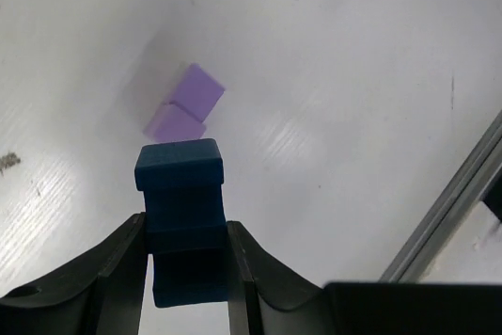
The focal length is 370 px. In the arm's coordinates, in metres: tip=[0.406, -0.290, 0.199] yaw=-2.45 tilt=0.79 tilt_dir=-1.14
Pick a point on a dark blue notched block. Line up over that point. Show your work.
Dark blue notched block: at (189, 163)
Where the gripper would land: (186, 226)
Error right in the picture: about -0.003 m
Error up in the picture: about 0.027 m
Picture right, in the arm's axes = (cos(yaw), sin(yaw)) = (cos(-2.45), sin(-2.45)) = (-0.770, -0.638)
Picture up, in the arm's axes = (-sin(yaw), cos(yaw)) = (0.638, -0.770)
Move = error right * picture right + error up * picture up = -0.003 * (-0.770, -0.638) + 0.027 * (0.638, -0.770) = (0.020, -0.019) m
New position = tip + move = (0.406, -0.290) + (0.020, -0.019) = (0.426, -0.309) m
Distance to move = sqrt(0.020^2 + (-0.019)^2) = 0.028 m
Already lined up (within 0.02 m)? 0.028 >= 0.02, so no
